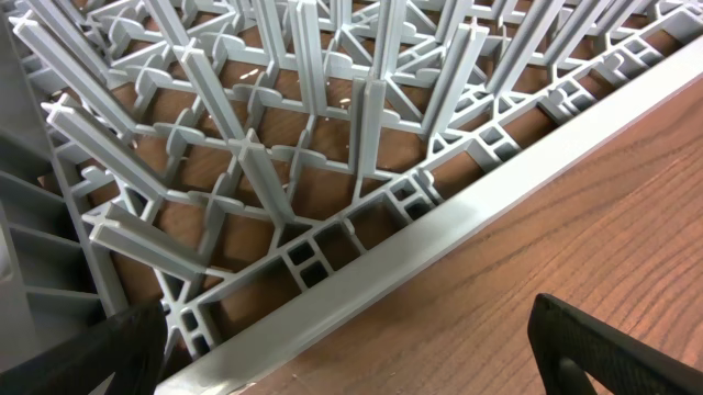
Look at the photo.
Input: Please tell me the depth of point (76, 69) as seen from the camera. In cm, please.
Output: About 17.7 cm.
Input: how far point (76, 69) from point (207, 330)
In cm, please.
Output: About 14.6 cm.
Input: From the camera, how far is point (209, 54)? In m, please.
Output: About 0.249 m.
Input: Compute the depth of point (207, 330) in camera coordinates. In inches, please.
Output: About 6.9 in.
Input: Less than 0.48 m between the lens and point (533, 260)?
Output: Yes.
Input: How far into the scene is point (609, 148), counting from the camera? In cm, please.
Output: About 23.3 cm.
